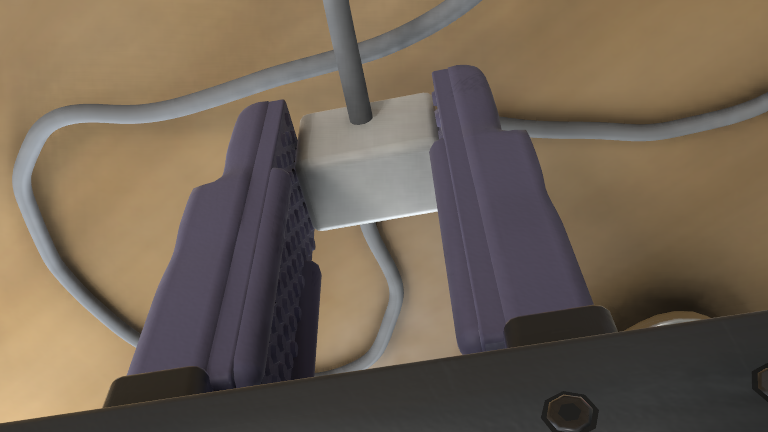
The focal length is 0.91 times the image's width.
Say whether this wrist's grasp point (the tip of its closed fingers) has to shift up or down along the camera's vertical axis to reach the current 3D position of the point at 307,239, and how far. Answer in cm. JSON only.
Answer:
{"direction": "down", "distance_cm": 2.1}

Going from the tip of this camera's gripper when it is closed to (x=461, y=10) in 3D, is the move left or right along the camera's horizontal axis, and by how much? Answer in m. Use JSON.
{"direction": "right", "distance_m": 0.020}

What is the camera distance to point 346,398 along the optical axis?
0.07 metres

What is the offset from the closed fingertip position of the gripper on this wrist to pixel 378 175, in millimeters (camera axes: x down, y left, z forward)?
(8, -2, -13)

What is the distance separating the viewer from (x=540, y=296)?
8.5 centimetres

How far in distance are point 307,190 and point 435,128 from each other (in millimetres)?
29

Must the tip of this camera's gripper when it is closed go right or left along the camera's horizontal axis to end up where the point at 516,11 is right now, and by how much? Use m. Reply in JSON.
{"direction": "right", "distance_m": 0.038}

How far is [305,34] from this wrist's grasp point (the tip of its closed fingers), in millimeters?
53

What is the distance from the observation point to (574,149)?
0.21 m

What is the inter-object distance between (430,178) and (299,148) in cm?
2.7

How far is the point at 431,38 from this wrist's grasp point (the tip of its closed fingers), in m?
0.05

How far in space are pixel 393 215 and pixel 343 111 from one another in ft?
0.08

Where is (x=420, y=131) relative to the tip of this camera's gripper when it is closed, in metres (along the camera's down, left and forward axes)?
(0.000, -0.010, -0.014)

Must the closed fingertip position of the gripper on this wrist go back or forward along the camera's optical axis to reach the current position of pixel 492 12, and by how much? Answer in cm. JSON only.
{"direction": "forward", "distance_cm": 3.5}

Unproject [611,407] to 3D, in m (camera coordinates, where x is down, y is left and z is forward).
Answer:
(0.016, -0.020, 0.060)

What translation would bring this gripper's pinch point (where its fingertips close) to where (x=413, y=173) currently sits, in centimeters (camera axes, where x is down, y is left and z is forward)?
(0.8, -0.9, -1.3)

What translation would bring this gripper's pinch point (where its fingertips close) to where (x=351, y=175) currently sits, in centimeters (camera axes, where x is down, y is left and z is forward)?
(0.8, 0.4, -1.3)

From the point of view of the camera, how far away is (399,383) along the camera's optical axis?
0.07 m

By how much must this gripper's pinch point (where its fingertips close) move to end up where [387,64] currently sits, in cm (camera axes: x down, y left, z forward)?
(-2.6, -0.4, 4.3)

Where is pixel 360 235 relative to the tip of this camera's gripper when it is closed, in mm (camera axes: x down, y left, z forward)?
(23, 5, 78)
